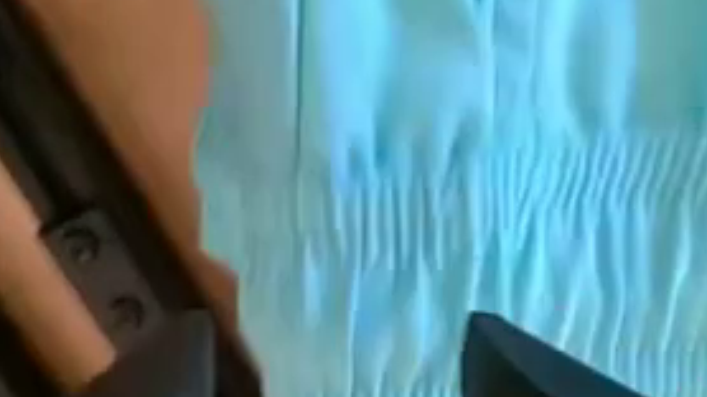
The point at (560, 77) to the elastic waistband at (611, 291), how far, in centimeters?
~5.7 centimeters.
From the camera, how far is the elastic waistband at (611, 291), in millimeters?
~219 millimeters.
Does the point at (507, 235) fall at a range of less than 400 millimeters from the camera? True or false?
True.
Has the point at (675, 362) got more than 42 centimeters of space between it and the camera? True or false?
False.
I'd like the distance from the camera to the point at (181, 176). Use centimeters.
~21.3 centimeters.
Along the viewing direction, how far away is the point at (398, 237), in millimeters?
~208 millimeters.
